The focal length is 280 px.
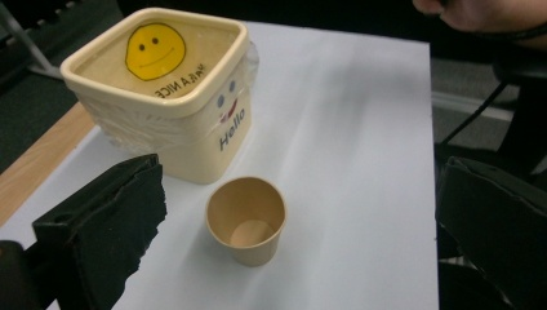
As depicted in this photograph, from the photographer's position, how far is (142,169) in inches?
3.16

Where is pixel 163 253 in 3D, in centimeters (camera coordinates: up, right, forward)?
(-11.0, -12.4, 31.3)

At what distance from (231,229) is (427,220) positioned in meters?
0.228

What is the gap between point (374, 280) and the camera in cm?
28.8

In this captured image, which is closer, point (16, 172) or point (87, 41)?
point (16, 172)

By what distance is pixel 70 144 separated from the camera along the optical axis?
0.447m

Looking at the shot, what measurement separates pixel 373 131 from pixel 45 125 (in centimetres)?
159.4

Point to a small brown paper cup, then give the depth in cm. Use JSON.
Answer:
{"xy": [247, 220], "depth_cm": 32.9}

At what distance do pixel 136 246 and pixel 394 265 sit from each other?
0.953 feet

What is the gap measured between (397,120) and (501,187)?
0.383 metres

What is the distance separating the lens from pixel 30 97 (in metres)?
1.508

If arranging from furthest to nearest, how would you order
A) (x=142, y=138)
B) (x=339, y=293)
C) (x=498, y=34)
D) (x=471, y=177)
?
(x=498, y=34)
(x=142, y=138)
(x=339, y=293)
(x=471, y=177)

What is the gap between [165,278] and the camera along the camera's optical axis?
0.297 m

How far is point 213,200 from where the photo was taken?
0.875ft

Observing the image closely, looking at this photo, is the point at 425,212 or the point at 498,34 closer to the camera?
the point at 425,212

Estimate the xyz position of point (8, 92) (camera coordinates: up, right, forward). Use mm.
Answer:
(349, -1468, 1540)

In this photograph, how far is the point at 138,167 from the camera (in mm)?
79

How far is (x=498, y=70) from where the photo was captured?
392mm
